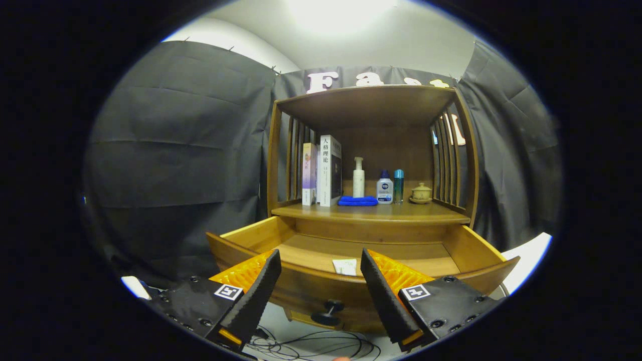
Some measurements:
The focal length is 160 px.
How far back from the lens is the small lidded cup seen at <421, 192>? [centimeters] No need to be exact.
49 cm
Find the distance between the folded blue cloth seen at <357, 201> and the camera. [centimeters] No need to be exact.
52 cm
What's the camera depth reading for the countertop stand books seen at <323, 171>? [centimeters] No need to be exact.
52 cm
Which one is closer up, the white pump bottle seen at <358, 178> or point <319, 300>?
Point <319, 300>
